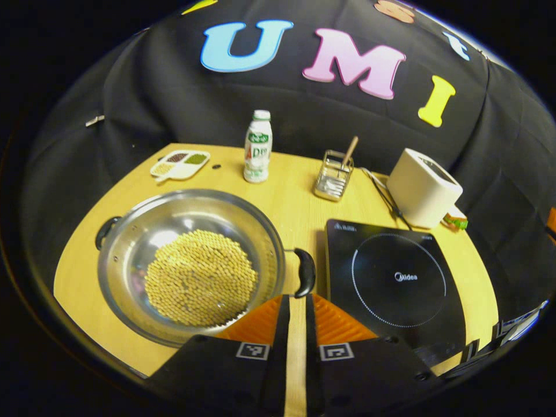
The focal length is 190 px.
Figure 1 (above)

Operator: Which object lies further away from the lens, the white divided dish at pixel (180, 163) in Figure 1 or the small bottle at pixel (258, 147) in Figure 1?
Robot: The white divided dish is farther.
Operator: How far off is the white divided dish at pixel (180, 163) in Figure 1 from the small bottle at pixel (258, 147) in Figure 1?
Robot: They're about 25.6 centimeters apart.
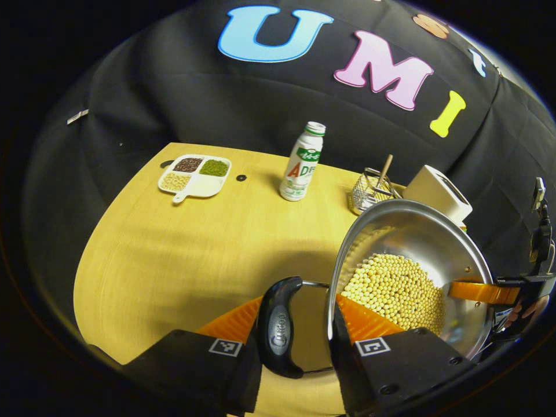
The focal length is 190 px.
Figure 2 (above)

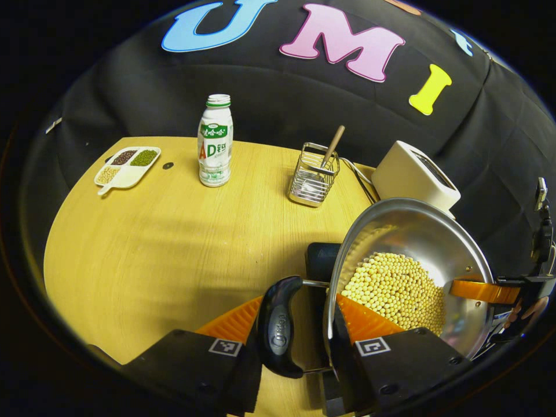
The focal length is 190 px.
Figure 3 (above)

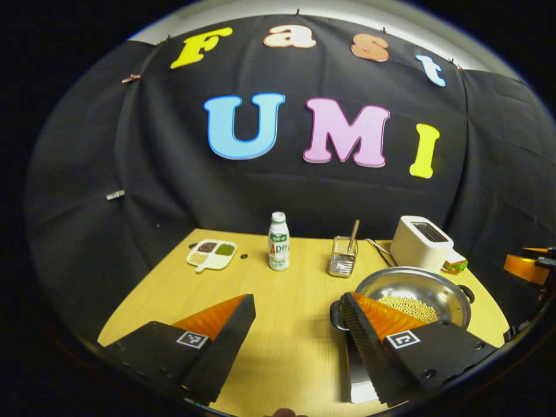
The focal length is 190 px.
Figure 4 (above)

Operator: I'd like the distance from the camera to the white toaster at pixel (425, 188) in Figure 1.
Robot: Somewhere near 33.7 centimeters.
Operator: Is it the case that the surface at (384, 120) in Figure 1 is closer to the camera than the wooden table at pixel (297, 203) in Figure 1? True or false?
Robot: False
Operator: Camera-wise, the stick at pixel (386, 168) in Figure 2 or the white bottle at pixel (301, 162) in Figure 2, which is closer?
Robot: The closer one is the white bottle.
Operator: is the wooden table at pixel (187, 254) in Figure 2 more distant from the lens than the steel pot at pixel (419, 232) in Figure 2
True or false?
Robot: True
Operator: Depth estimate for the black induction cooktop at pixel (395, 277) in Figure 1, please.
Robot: The black induction cooktop at pixel (395, 277) in Figure 1 sits about 22.1 centimeters away.
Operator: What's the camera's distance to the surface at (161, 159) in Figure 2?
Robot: The depth is 45.1 centimeters.
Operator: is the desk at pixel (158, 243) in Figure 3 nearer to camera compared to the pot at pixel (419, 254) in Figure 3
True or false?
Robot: False
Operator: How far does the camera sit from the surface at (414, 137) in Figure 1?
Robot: Somewhere near 58.3 centimeters.
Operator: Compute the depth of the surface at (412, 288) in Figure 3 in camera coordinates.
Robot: The camera is 17.9 centimeters from the surface at (412, 288) in Figure 3.
